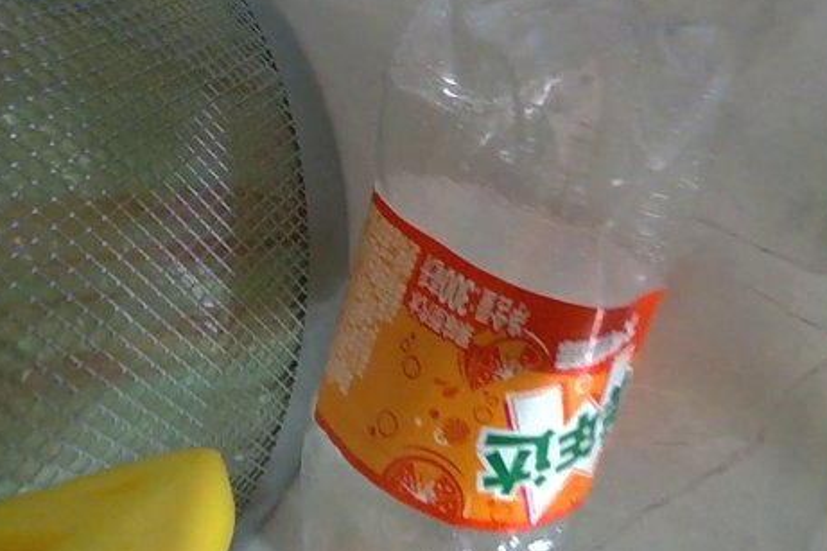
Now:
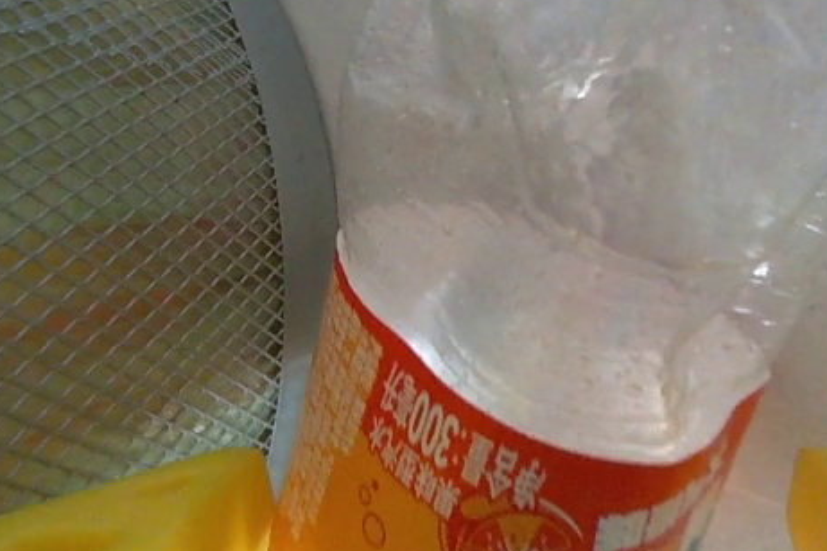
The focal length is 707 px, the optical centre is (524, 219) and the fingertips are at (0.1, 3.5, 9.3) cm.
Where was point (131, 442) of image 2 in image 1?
[211, 347]
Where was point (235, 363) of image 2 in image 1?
[277, 302]
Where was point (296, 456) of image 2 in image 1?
[343, 337]
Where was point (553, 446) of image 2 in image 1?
[533, 293]
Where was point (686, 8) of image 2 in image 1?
[613, 39]
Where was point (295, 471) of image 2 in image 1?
[342, 347]
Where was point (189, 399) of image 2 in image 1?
[247, 323]
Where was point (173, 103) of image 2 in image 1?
[236, 107]
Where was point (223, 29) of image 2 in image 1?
[262, 56]
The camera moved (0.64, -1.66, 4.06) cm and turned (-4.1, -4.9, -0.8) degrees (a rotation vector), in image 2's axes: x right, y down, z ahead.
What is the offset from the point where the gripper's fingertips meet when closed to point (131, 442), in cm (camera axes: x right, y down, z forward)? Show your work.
Same point in image 1: (211, 347)
Lens distortion: small
Corrected for the turn = (211, 347) rotated by (4.1, 4.9, 0.8) degrees = (282, 288)
Disparity in y = 288 − 442 = -154 px
Pixels from centre = 288 − 219 = 69 px
Depth = (focal length × move down − pixels from centre × move ahead) / disparity = (707 × (-1.66) − 69 × 4.06) / (-154) = (-1173.62 − 280.14) / (-154) = -1453.76 / (-154) = 9.4 cm
Right of the camera = (x − centre x) × depth / focal length = (131 − 524) × 9.4 / 707 = -5.2 cm
Down from the camera = (y − centre y) × depth / focal length = (442 − 219) × 9.4 / 707 = 3.0 cm
From the fingertips = (right, down, depth) − fingertips = (-5.2, 3.0, 9.4) − (0.1, 3.5, 9.3) = (-5.3, -0.5, 0.1) cm
Is that point where the fingertips would close? no
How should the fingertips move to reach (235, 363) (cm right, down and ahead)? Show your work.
Same point in image 1: (277, 302)
Lens distortion: small
Corrected for the turn = (277, 302) rotated by (4.1, 4.9, 0.8) degrees = (343, 247)
Disparity in y = 247 − 363 = -116 px
Pixels from centre = 247 − 219 = 28 px
Depth = (focal length × move down − pixels from centre × move ahead) / disparity = (707 × (-1.66) − 28 × 4.06) / (-116) = (-1173.62 − 113.68) / (-116) = -1287.3 / (-116) = 11.1 cm
Right of the camera = (x − centre x) × depth / focal length = (235 − 524) × 11.1 / 707 = -4.5 cm
Down from the camera = (y − centre y) × depth / focal length = (363 − 219) × 11.1 / 707 = 2.3 cm
From the fingertips = (right, down, depth) − fingertips = (-4.5, 2.3, 11.1) − (0.1, 3.5, 9.3) = (-4.6, -1.2, 1.8) cm
Is that point where the fingertips would close? no
